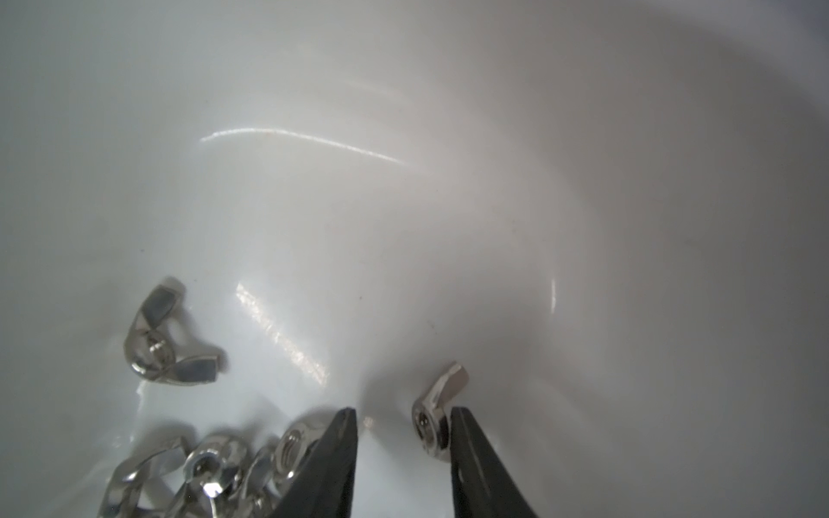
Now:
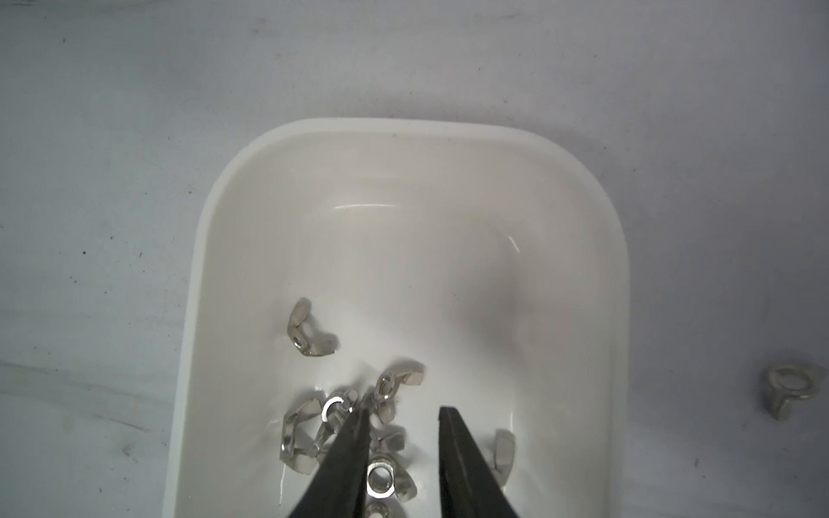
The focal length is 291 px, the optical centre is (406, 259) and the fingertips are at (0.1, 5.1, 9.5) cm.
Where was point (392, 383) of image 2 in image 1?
[303, 446]
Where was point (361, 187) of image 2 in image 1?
[300, 98]
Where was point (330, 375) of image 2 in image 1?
[207, 412]
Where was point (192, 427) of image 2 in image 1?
out of view
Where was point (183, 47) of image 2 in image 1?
out of view
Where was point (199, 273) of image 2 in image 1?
out of view
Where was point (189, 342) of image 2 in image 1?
out of view
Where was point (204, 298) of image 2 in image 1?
out of view
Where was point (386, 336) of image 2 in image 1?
[310, 366]
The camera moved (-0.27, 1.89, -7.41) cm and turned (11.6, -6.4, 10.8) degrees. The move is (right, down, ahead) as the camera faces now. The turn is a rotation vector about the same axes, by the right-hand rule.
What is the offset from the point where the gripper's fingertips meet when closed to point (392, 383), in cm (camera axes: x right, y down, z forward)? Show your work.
In image 1: (303, 446)
Lens distortion: small
Without the rotation = (303, 446) rotated by (-11.6, 6.4, -10.8) degrees = (371, 552)
Shift in y = 552 - 383 = 169 px
Pixels from centre = 552 - 259 = 293 px
Depth = (focal length × move down - pixels from centre × move ahead) / shift = (291 × 1.89 - 293 × (-7.41)) / 169 = (549.99 - (-2171.13)) / 169 = 2721.12 / 169 = 16.1 cm
Right of the camera ≈ -0.8 cm
Down from the camera ≈ 6.4 cm
Offset = (right, down, depth) - fingertips = (-0.8, 6.4, 16.1) - (0.1, 5.1, 9.5) = (-0.9, 1.3, 6.6) cm
Would the fingertips close on that exact spot? no
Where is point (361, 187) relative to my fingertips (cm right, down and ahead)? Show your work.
In image 1: (300, 98)
Lens distortion: small
Without the rotation = (300, 98) rotated by (-11.6, 6.4, -10.8) degrees = (322, 189)
Shift in x = 322 - 361 = -39 px
Pixels from centre = 322 - 406 = -84 px
Depth = (focal length × move right - pixels from centre × move ahead) / shift = (291 × (-0.27) - (-84) × (-7.41)) / (-39) = (-78.57 - 622.44) / (-39) = -701.01 / (-39) = 18.0 cm
Right of the camera ≈ -2.8 cm
Down from the camera ≈ -4.1 cm
Offset = (right, down, depth) - fingertips = (-2.8, -4.1, 18.0) - (0.1, 5.1, 9.5) = (-2.9, -9.2, 8.5) cm
Would the fingertips close on that exact spot? no
